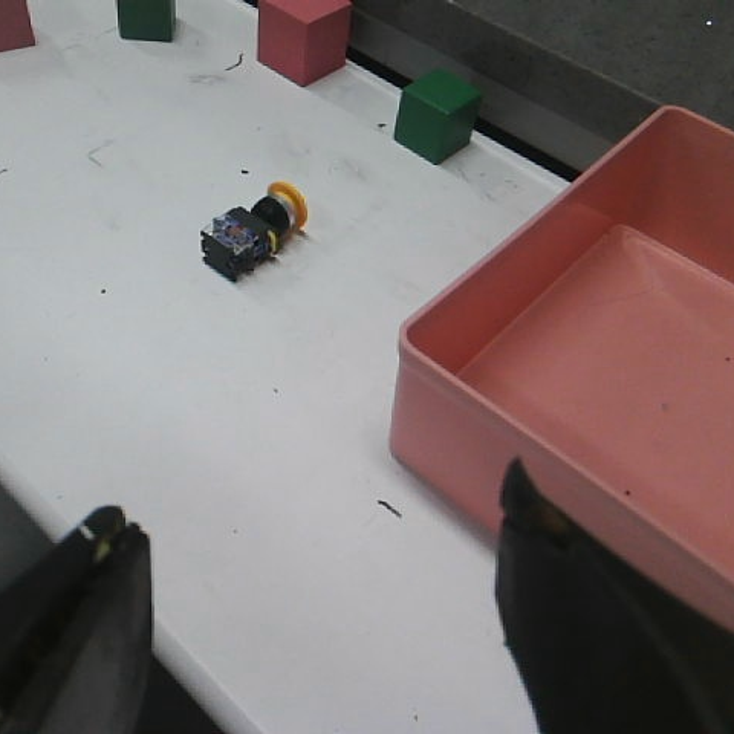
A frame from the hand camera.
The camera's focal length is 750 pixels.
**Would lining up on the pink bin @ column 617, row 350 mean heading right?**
Yes.

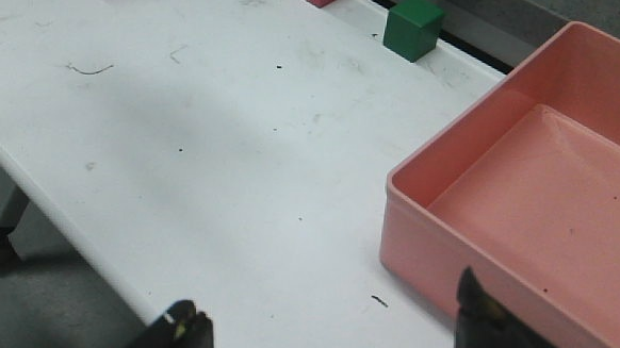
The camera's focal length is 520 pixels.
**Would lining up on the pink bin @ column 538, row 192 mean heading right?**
Yes.

